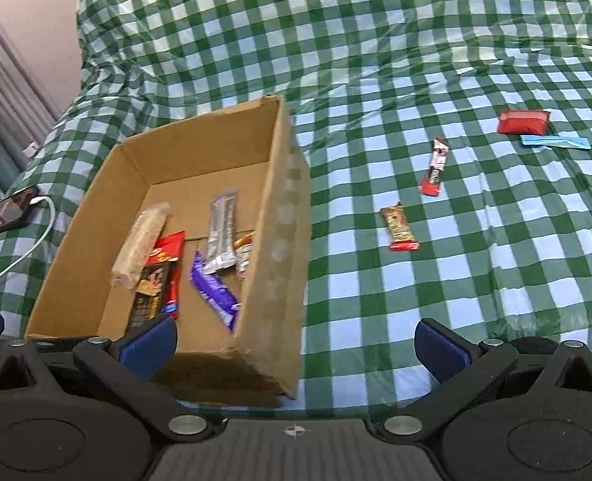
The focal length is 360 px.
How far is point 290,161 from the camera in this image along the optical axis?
42.3cm

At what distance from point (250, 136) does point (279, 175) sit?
0.512 feet

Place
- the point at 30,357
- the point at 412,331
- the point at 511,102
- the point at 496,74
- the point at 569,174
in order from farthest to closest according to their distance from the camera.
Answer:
the point at 496,74, the point at 511,102, the point at 569,174, the point at 412,331, the point at 30,357

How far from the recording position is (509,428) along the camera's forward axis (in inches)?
1.98

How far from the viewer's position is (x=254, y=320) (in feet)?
0.902

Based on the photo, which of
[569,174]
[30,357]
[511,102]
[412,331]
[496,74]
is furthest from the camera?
[496,74]

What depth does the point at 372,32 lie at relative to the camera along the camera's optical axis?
2.001ft

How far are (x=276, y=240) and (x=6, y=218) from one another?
17.16 inches

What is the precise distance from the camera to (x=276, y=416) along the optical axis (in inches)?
13.22

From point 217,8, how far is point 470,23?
19.94 inches

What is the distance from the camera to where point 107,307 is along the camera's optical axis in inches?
17.63

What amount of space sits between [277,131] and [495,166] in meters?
0.284

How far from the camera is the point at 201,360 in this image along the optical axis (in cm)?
26.0

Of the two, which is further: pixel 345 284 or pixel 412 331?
pixel 345 284

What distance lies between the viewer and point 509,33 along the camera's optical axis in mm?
546

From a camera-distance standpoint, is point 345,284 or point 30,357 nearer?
point 30,357

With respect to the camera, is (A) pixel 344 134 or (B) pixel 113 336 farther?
(A) pixel 344 134

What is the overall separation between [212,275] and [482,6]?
27.09 inches

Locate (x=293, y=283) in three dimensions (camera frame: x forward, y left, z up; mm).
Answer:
(372, 3, -44)

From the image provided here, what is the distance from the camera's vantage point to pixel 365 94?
0.604 meters

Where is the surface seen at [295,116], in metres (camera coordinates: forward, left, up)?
(0.631, 0.001, 0.222)

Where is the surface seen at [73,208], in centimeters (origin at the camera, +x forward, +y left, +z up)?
(50.1, 35.1, 4.9)

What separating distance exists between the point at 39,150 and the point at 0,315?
53.6 centimetres
